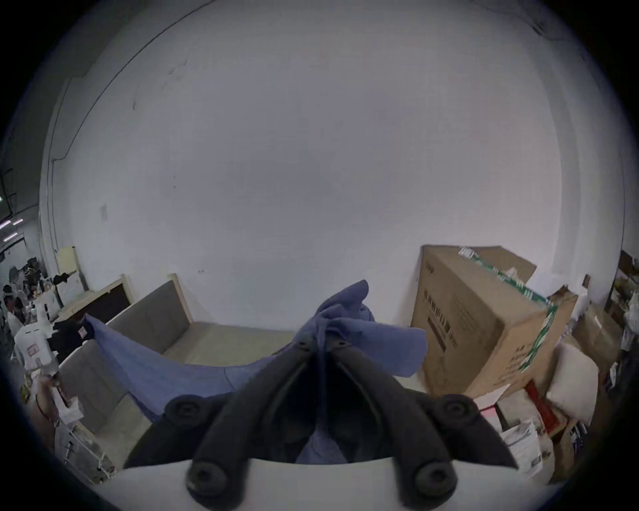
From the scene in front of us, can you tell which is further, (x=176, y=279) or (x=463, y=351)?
(x=176, y=279)

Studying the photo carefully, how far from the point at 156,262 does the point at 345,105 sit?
5.130 ft

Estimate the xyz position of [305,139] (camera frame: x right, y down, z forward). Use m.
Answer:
(-0.063, -0.521, 0.741)

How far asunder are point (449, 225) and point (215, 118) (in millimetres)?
1315

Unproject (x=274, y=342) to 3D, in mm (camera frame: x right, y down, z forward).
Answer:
(-257, 492, 989)

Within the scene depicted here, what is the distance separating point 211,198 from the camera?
2.879ft

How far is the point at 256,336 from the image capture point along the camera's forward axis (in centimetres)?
103.9

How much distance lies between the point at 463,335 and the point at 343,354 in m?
0.634

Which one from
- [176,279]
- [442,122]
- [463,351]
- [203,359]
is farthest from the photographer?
[176,279]

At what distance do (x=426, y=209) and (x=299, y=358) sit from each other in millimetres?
903

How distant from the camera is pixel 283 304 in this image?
3.391 feet

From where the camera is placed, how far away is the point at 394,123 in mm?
664

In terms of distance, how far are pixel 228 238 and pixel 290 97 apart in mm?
780

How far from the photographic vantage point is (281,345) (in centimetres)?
96.4

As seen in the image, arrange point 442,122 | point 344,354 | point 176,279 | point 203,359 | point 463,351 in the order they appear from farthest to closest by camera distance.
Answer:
point 176,279 → point 203,359 → point 442,122 → point 463,351 → point 344,354

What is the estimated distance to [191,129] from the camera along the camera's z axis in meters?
0.747

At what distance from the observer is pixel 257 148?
0.774 meters

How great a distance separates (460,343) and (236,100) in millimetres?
1417

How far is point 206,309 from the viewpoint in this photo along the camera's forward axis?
1128 mm

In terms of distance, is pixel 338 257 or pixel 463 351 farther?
pixel 338 257

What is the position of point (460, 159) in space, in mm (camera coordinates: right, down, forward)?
(669, -457, 659)

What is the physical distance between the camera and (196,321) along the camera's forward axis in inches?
45.92

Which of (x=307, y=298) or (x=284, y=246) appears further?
(x=307, y=298)
